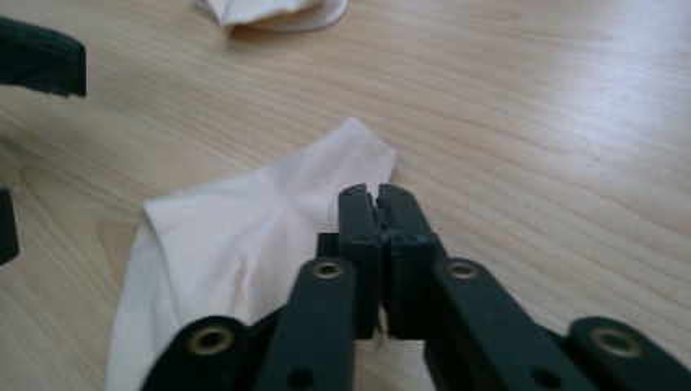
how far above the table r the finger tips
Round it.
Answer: 2 cm.
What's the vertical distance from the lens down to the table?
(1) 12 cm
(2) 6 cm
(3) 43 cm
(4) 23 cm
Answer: 1
